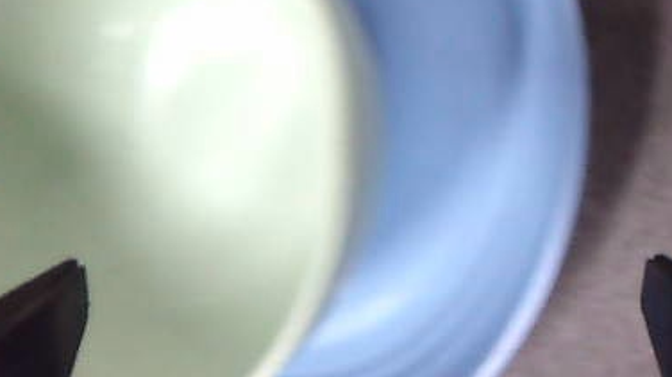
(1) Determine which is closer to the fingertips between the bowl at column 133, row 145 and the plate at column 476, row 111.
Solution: the plate
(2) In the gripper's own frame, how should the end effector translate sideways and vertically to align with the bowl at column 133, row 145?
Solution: left by 7.3 cm; down by 3.6 cm
